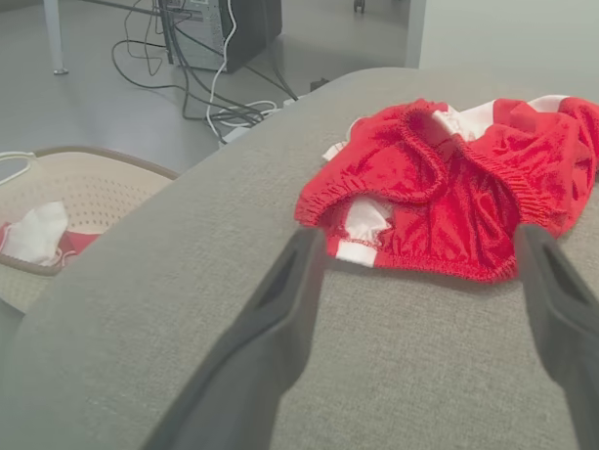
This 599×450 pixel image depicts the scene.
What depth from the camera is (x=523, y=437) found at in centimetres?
20.2

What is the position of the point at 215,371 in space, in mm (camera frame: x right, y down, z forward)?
(-12, 21, 79)

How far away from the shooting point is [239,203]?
0.34m

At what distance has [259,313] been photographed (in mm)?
87

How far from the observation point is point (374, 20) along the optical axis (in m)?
2.18

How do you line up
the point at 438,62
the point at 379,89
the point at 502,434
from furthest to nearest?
the point at 438,62 > the point at 379,89 > the point at 502,434

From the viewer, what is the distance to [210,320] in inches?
10.61

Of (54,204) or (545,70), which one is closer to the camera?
(545,70)

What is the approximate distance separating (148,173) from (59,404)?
2.044 feet

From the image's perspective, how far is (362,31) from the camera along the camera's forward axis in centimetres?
204.9

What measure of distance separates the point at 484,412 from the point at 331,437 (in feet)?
0.22

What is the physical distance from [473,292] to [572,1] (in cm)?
61.6

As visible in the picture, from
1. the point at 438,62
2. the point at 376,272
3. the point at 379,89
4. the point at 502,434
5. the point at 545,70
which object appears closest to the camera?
the point at 502,434

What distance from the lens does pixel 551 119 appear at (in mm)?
276

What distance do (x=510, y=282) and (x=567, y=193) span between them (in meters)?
0.06

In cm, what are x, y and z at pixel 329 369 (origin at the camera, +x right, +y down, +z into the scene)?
(1.5, 6.8, 24.0)

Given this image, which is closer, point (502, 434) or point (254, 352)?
point (254, 352)

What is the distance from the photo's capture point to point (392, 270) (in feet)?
0.90

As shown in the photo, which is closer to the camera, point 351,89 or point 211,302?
point 211,302

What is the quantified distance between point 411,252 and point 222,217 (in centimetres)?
12.8

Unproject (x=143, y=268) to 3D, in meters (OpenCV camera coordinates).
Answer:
(-0.086, 0.024, 0.310)

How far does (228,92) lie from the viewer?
1.54 m

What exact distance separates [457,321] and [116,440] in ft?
0.52
